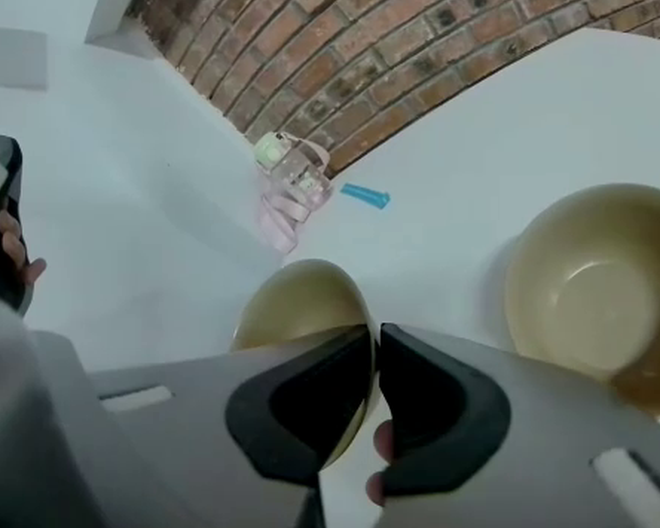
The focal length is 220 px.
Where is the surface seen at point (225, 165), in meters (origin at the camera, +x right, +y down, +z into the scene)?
(-0.238, -0.204, 0.454)

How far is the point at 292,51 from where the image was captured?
32.5cm

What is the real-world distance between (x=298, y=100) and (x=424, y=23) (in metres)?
0.302

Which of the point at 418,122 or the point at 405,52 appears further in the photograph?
the point at 418,122

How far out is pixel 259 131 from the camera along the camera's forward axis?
1.568 feet

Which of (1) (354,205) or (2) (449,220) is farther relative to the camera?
(1) (354,205)

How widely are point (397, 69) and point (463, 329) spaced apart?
457 millimetres

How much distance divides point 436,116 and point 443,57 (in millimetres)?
125

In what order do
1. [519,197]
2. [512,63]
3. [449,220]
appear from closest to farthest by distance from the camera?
[519,197] → [449,220] → [512,63]

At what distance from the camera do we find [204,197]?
411 mm

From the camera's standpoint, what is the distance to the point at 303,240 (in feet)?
1.470

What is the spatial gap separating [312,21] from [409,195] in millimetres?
385

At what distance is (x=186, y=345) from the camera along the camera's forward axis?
45.3cm

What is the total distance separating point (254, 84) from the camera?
15.31 inches

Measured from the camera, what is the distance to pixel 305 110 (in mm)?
420

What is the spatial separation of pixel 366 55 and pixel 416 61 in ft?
0.331

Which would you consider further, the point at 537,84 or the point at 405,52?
the point at 405,52

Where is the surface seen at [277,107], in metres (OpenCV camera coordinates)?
(-0.132, -0.336, 0.425)

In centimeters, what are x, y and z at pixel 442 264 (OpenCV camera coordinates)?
(10.4, 0.3, 19.5)

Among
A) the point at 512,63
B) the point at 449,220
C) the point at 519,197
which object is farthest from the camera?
the point at 512,63

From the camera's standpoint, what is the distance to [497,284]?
0.478 feet

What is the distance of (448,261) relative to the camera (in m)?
0.191

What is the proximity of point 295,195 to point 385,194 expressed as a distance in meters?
0.225
